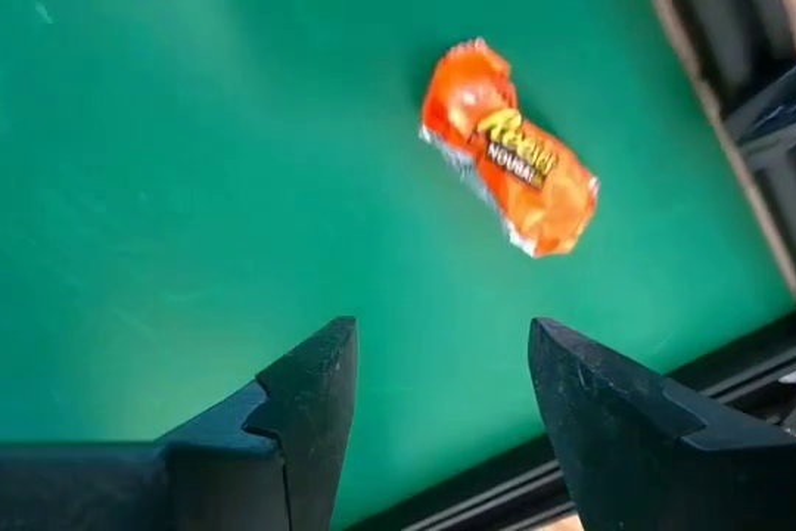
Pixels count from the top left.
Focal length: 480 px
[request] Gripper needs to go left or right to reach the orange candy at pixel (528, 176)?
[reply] right
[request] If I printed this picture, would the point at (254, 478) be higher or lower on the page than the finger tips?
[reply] lower
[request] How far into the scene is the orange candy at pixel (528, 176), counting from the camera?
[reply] approximately 15.0 centimetres
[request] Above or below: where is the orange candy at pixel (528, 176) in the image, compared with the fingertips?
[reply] above
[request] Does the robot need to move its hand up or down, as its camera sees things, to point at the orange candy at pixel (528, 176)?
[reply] up
